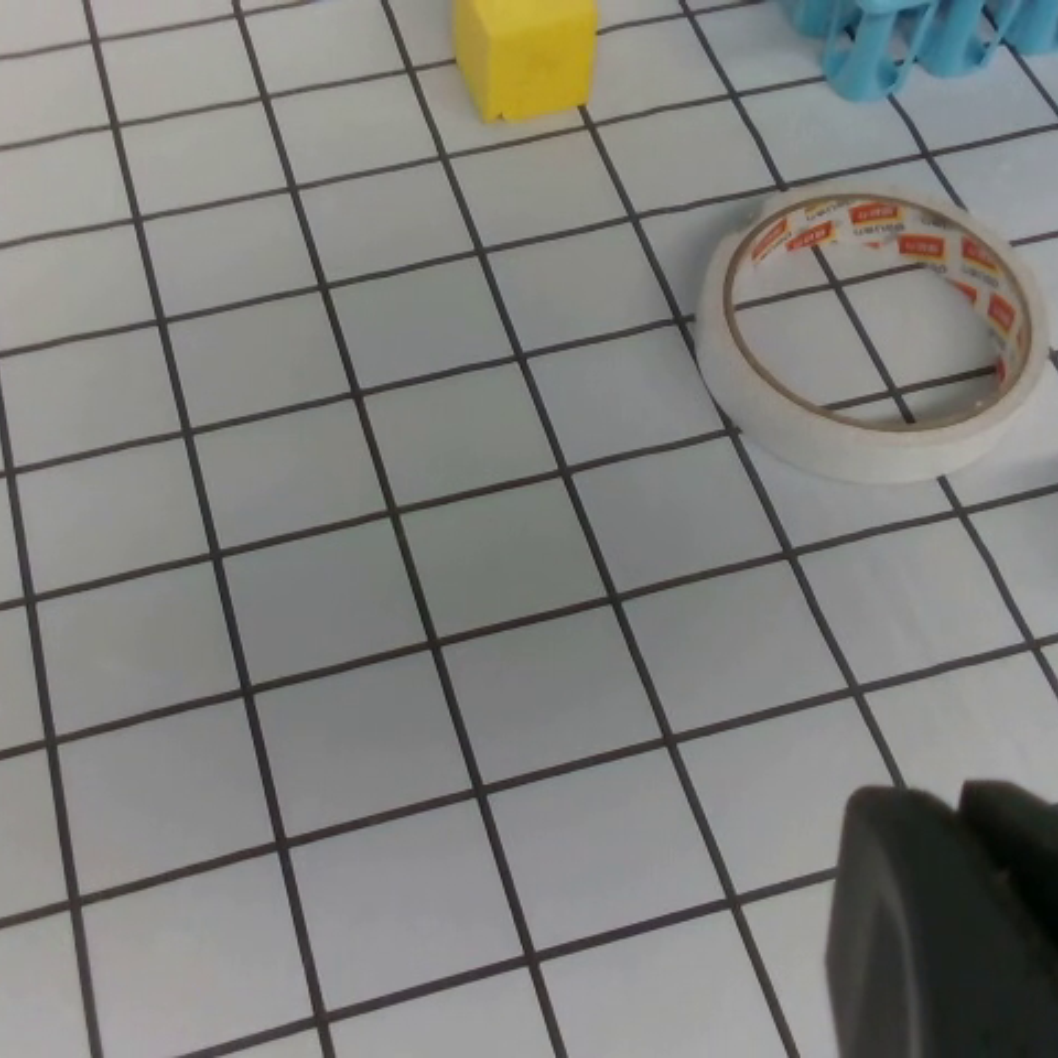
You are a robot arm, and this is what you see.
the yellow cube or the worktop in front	worktop
